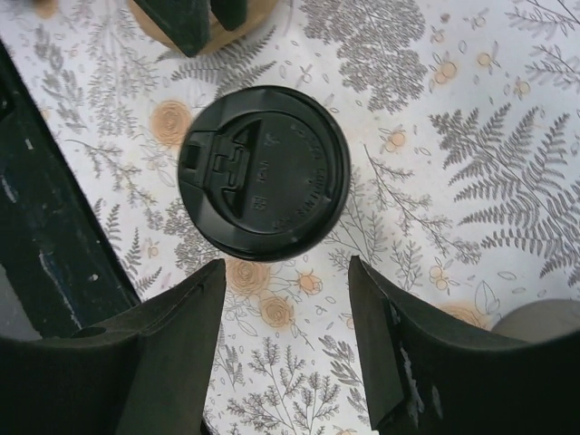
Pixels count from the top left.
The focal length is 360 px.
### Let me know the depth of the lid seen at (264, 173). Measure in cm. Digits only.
17.6

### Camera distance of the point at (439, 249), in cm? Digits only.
27.0

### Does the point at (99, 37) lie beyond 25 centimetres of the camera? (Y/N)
Y

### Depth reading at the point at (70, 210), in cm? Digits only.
34.9

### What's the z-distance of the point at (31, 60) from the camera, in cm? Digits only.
34.2

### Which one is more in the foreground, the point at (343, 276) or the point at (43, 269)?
point at (343, 276)

